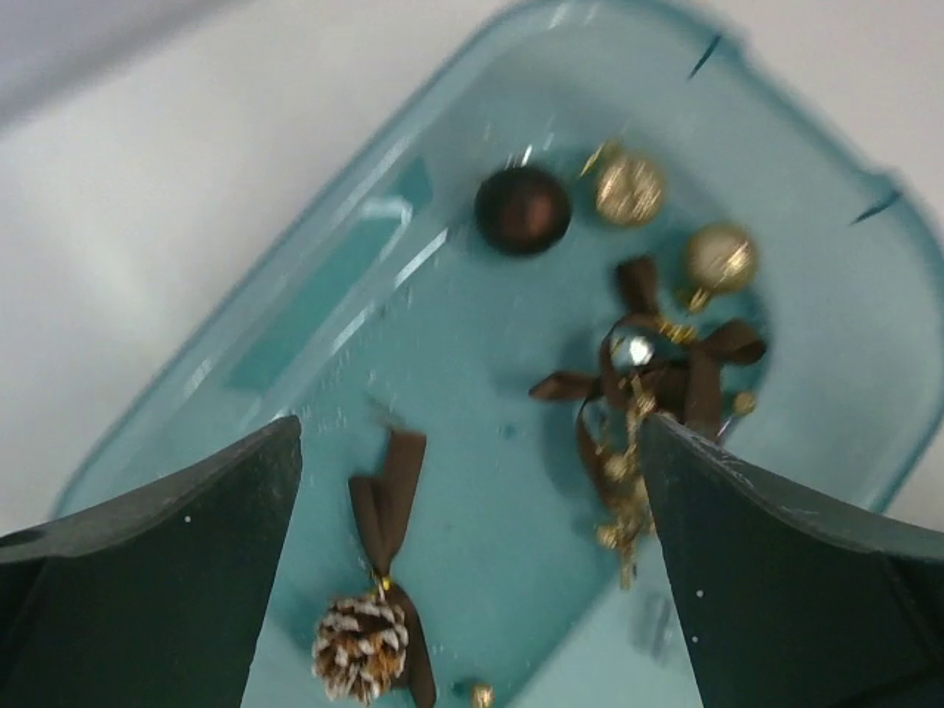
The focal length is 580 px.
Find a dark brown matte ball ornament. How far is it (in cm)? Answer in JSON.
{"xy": [522, 205], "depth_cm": 27.0}
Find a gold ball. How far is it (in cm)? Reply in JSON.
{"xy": [723, 250], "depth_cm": 29.0}
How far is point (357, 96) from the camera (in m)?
0.31
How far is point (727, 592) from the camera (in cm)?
9.8
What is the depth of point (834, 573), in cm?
6.9
